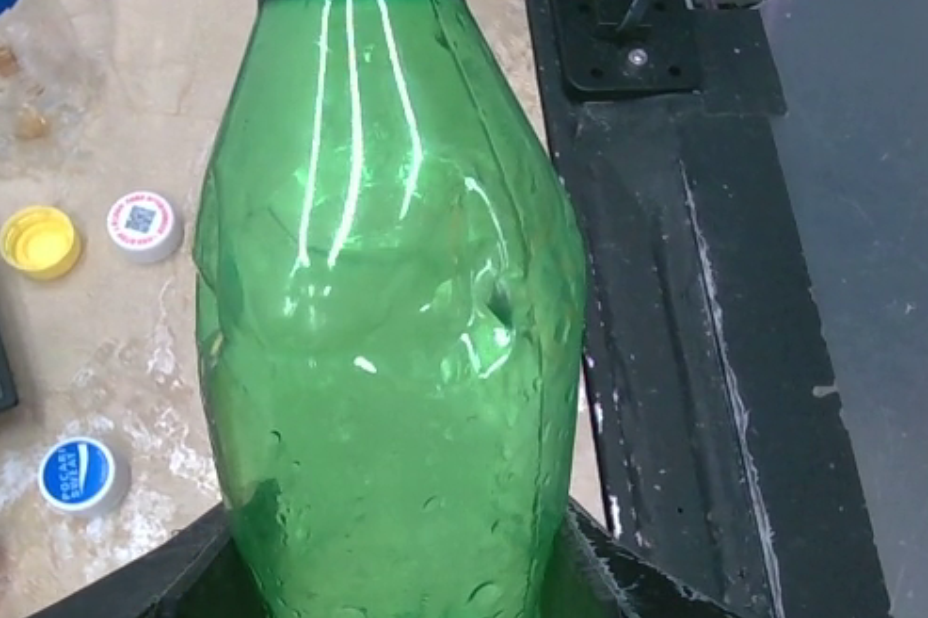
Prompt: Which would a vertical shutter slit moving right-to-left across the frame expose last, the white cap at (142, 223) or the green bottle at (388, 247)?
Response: The white cap

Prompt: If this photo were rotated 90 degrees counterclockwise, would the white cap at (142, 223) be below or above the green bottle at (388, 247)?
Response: Below

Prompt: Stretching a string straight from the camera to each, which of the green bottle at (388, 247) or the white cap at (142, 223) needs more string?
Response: The white cap

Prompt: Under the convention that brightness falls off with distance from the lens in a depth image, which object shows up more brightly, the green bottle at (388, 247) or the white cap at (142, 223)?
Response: The green bottle

